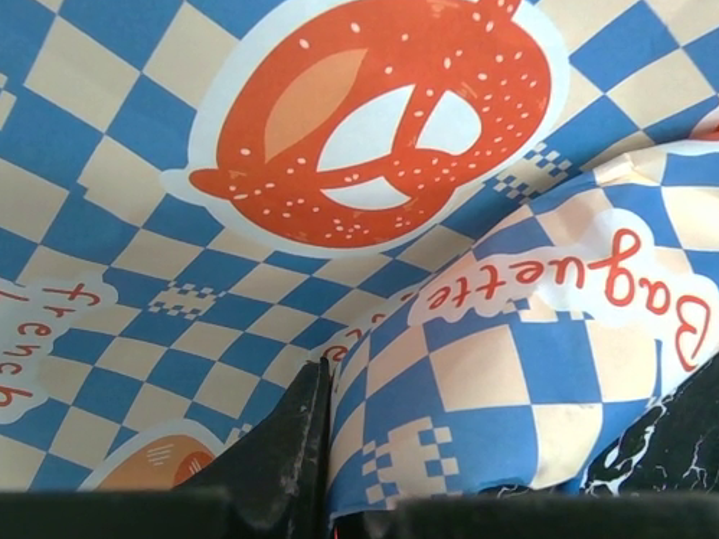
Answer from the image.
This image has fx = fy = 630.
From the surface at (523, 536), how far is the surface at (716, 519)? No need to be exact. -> About 1 centimetre.
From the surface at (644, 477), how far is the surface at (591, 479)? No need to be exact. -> About 4 centimetres.
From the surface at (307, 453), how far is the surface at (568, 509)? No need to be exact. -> About 6 centimetres.
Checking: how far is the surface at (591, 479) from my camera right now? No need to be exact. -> About 37 centimetres.
